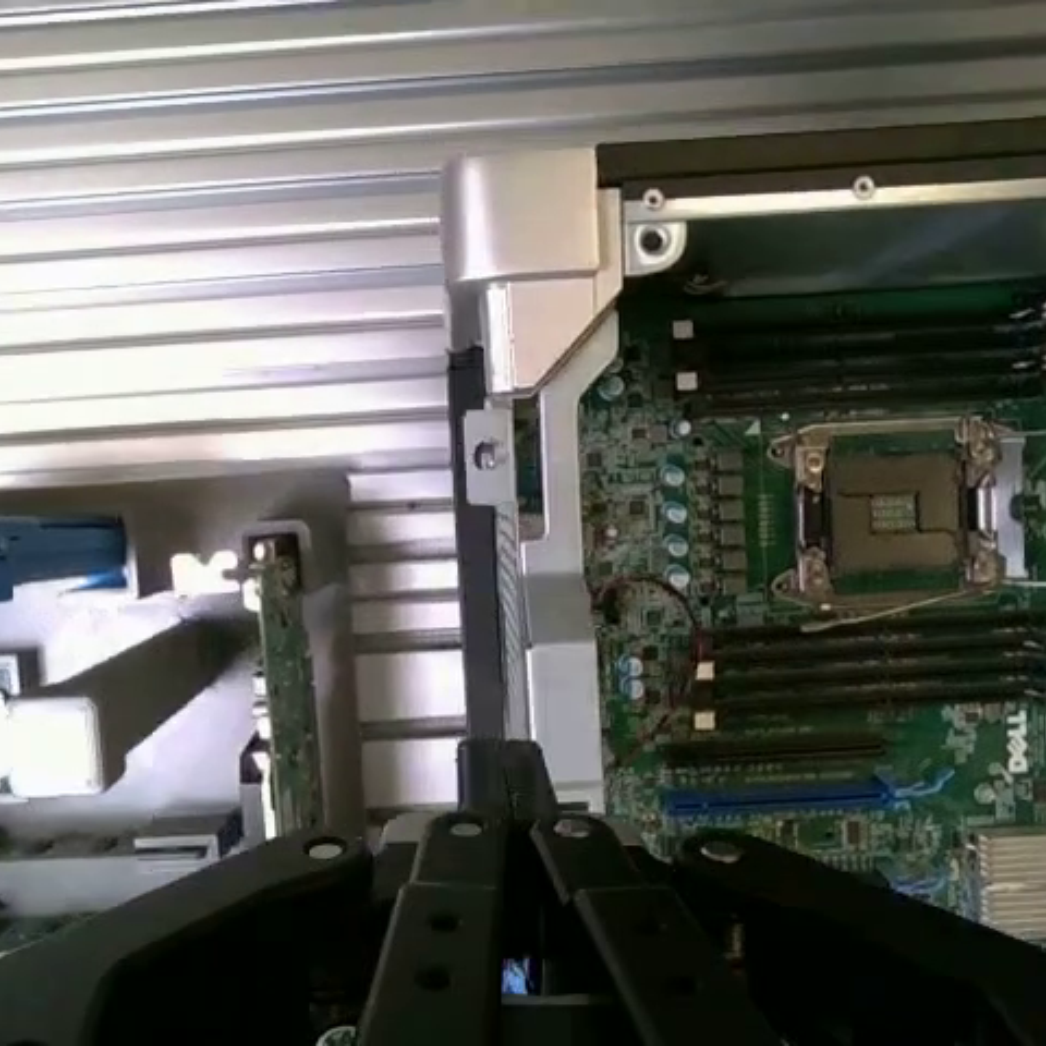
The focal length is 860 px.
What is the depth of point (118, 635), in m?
0.38
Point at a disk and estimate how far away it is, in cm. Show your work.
Position in the image: (20, 558)
Edges: (14, 516), (16, 586)
Apparent size = sqrt((16 - 14)^2 + (586 - 516)^2) = 70 px
Physical size: about 2.2 cm
Distance from the camera = focal length * physical size / apparent size = 860 * 2.2 / 70 = 27.0 cm
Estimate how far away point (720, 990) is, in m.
0.07
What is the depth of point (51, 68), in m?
0.37
